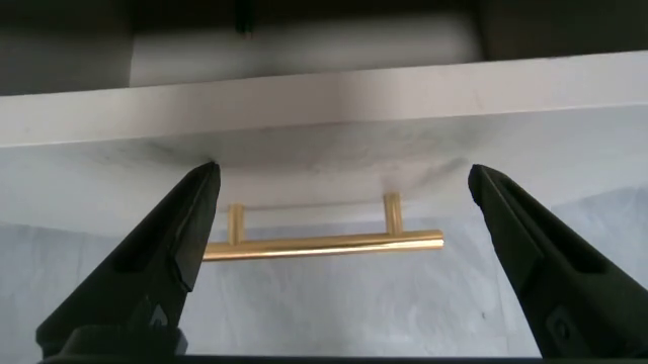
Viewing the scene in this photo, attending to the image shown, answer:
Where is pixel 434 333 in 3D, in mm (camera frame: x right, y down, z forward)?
(205, 273, 600)

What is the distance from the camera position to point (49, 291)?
67.5cm

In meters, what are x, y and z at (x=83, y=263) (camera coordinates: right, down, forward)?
(-0.492, 0.167, 0.684)

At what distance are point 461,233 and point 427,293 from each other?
0.447ft

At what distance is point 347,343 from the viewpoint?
1.977 ft

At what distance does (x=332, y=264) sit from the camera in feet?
2.134

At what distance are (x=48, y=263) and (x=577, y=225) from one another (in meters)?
1.076

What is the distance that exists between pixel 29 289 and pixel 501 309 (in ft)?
3.052

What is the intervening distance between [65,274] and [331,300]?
550mm

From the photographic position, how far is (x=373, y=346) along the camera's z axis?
0.598 metres

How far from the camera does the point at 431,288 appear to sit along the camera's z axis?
629mm

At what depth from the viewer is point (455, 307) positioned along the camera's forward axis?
2.009 feet

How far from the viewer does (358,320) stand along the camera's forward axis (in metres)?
0.614

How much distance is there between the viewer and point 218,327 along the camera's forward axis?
63.9cm

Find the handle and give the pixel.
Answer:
(322, 243)
